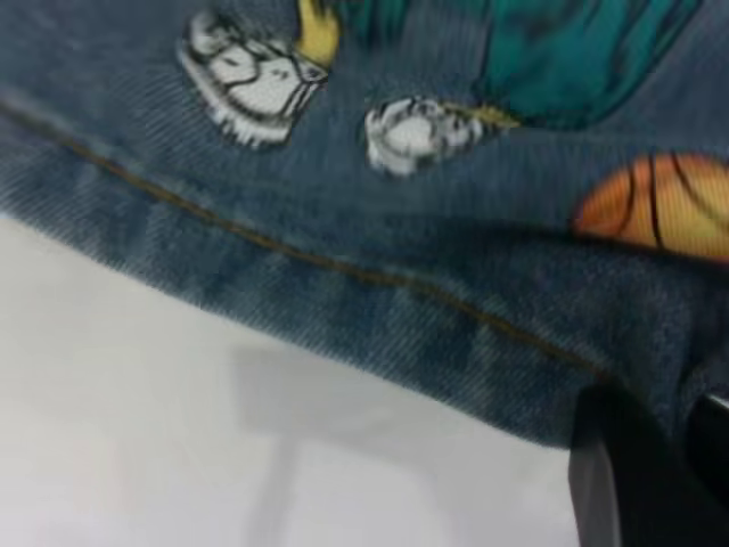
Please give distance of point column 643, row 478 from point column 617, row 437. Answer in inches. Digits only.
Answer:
0.5
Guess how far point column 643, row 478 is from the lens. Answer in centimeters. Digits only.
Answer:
9.6
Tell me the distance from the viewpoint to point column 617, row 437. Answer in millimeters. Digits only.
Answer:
107
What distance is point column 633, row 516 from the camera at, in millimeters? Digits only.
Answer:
87
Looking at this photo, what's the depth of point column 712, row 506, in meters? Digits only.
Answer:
0.090
